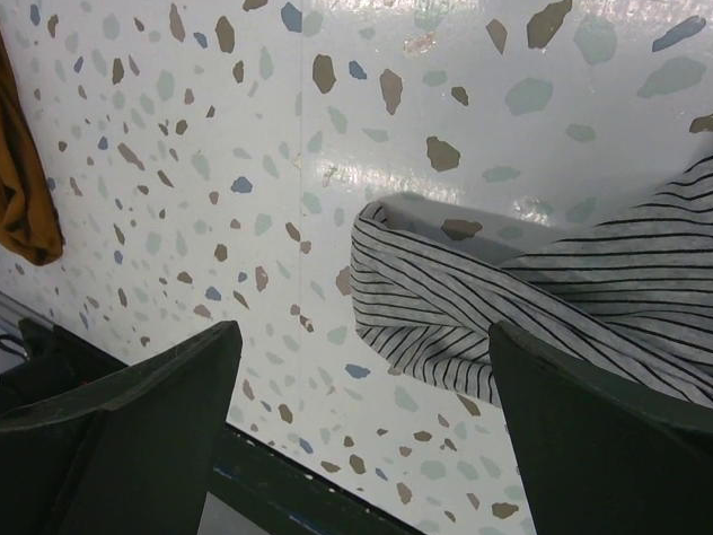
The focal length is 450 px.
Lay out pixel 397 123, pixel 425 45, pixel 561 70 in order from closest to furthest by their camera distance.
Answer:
pixel 561 70
pixel 425 45
pixel 397 123

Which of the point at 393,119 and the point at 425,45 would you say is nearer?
the point at 425,45

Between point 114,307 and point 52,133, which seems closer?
point 52,133

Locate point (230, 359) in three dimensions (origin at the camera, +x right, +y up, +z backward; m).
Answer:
(-0.039, -0.029, -0.139)

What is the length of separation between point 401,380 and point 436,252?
116mm

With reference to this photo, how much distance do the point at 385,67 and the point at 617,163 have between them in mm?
115

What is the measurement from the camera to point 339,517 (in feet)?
1.222

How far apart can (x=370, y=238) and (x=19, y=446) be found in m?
0.176

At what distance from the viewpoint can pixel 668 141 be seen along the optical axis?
0.554 feet

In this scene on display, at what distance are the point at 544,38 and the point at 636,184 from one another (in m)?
0.071

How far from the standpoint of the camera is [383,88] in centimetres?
22.1

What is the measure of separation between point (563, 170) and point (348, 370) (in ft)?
0.616

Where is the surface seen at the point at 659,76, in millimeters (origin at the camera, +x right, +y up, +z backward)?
(114, 72, -164)

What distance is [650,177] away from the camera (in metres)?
0.176

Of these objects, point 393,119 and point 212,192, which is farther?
point 212,192

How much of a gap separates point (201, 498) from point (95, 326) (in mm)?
443

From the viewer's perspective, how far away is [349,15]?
8.55 inches

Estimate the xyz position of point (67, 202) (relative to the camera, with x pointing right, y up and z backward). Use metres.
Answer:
(-0.272, 0.061, -0.420)

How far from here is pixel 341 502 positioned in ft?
1.196

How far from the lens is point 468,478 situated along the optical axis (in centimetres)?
28.5

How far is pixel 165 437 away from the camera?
95 mm

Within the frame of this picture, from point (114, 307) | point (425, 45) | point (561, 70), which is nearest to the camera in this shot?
point (561, 70)

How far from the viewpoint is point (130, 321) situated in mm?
441
